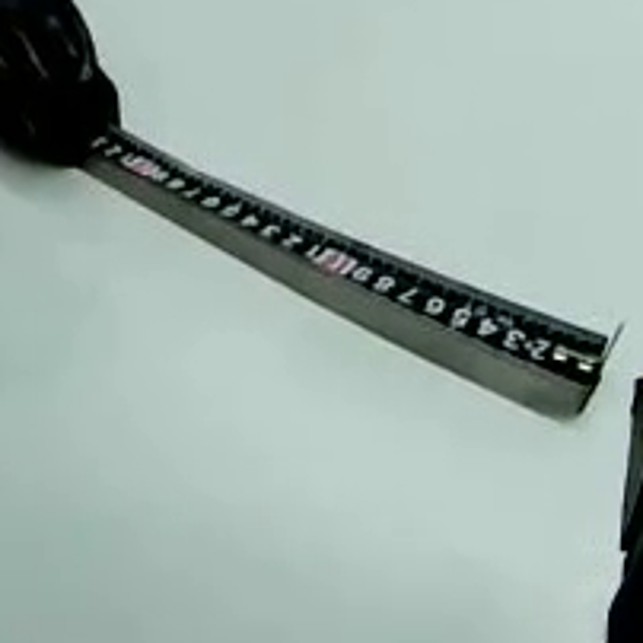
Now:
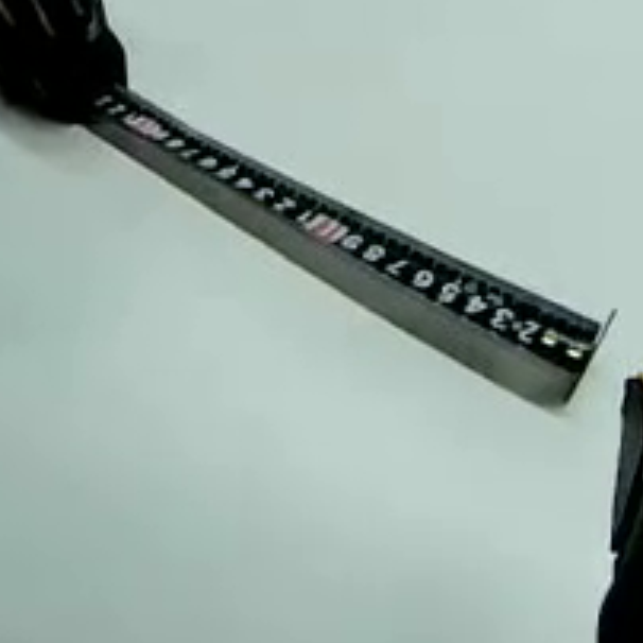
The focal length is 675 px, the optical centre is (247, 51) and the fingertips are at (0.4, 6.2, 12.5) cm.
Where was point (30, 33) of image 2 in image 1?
[22, 76]
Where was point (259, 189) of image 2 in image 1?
[265, 226]
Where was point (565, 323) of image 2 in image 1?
[573, 338]
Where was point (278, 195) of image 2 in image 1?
[285, 231]
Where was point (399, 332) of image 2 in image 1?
[408, 355]
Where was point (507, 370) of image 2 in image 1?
[518, 387]
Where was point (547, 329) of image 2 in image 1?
[557, 346]
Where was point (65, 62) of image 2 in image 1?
[58, 103]
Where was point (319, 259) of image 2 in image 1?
[328, 290]
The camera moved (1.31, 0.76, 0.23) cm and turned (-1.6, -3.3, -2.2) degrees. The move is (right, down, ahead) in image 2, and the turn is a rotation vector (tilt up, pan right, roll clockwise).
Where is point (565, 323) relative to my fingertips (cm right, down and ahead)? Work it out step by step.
Match in image 1: (573, 338)
Lens distortion: too large to triangulate
Depth by eye ≈ 17.8 cm
Right of the camera ≈ 9.7 cm
Down from the camera ≈ 8.3 cm
From the fingertips = (right, down, depth) - fingertips = (9.7, 8.3, 17.8) - (0.4, 6.2, 12.5) = (9.3, 2.1, 5.3) cm
Is that point where the fingertips would close? no
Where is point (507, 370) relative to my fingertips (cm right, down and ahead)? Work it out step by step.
Match in image 1: (518, 387)
Lens distortion: too large to triangulate
Depth by eye ≈ 17.7 cm
Right of the camera ≈ 7.9 cm
Down from the camera ≈ 9.7 cm
From the fingertips = (right, down, depth) - fingertips = (7.9, 9.7, 17.7) - (0.4, 6.2, 12.5) = (7.5, 3.5, 5.2) cm
Is that point where the fingertips would close? no
